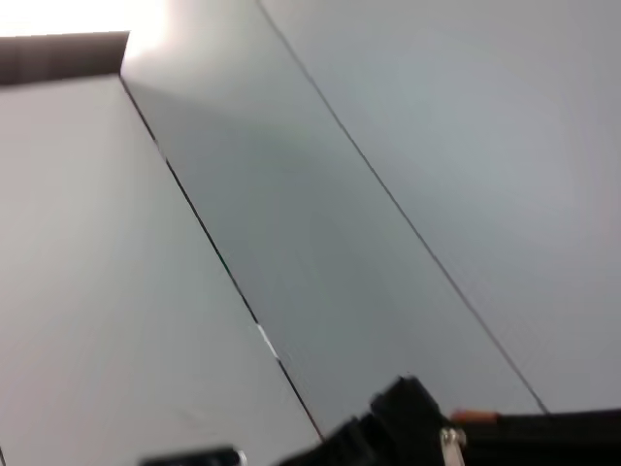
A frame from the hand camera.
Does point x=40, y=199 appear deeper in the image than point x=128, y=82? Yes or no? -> no
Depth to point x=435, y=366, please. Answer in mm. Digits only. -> 701
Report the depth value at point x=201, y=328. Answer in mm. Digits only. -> 964
